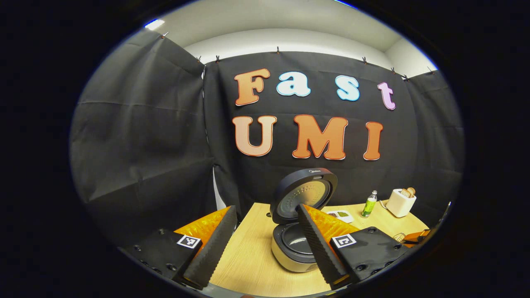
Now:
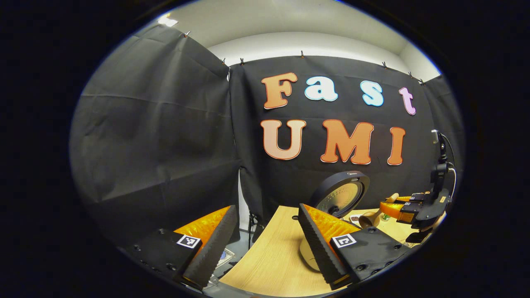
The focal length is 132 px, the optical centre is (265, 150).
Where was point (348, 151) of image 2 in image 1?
[321, 147]
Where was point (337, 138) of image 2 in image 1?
[309, 133]
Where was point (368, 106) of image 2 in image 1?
[343, 101]
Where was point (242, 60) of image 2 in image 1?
[217, 58]
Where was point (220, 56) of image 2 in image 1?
[195, 55]
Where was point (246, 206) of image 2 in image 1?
[223, 203]
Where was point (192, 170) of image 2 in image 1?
[164, 170]
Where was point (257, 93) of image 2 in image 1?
[230, 90]
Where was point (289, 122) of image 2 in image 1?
[260, 118]
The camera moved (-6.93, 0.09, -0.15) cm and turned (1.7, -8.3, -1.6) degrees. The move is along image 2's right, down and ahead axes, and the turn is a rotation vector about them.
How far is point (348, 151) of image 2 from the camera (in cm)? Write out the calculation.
Match in image 1: (321, 147)
Lens distortion: too large to triangulate
Depth ≈ 75.3 cm
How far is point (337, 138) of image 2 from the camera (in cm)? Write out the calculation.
Match in image 1: (309, 133)
Lens distortion: too large to triangulate
Depth ≈ 77.7 cm
